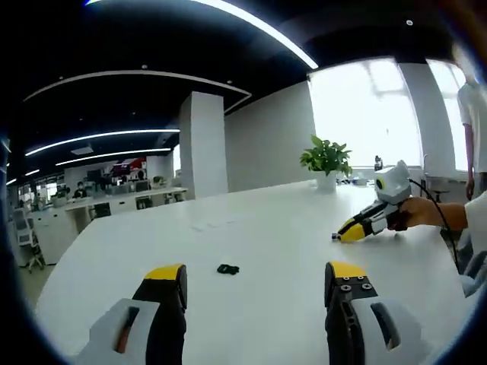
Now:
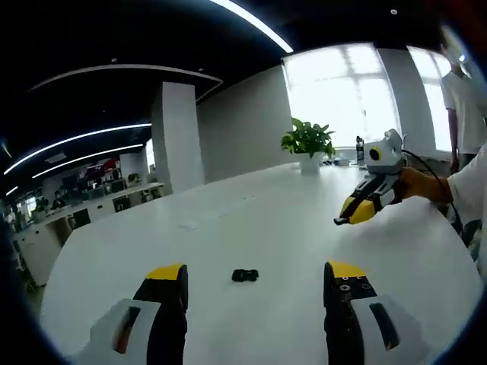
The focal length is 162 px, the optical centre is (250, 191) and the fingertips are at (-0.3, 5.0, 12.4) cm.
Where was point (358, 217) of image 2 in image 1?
[348, 237]
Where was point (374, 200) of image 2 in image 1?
[364, 225]
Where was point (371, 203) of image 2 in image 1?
[361, 227]
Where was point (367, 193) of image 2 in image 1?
[364, 217]
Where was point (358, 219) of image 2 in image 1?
[349, 239]
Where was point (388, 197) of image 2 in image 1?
[381, 224]
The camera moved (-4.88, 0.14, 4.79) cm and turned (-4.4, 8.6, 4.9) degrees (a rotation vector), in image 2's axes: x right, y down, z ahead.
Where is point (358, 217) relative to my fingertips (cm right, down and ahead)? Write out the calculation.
In image 1: (348, 237)
Lens distortion: too large to triangulate
Depth by eye ≈ 20.5 cm
Right of the camera ≈ 16.5 cm
Down from the camera ≈ 3.9 cm
From the fingertips = (right, down, depth) - fingertips = (16.5, 3.9, 20.5) - (-0.3, 5.0, 12.4) = (16.8, -1.1, 8.1) cm
Between the fingers? no
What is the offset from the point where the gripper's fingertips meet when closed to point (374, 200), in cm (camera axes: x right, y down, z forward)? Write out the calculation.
In image 1: (364, 225)
Lens distortion: too large to triangulate
Depth by eye ≈ 19.8 cm
Right of the camera ≈ 19.2 cm
Down from the camera ≈ 1.4 cm
From the fingertips = (right, down, depth) - fingertips = (19.2, 1.4, 19.8) - (-0.3, 5.0, 12.4) = (19.5, -3.6, 7.4) cm
Between the fingers? no
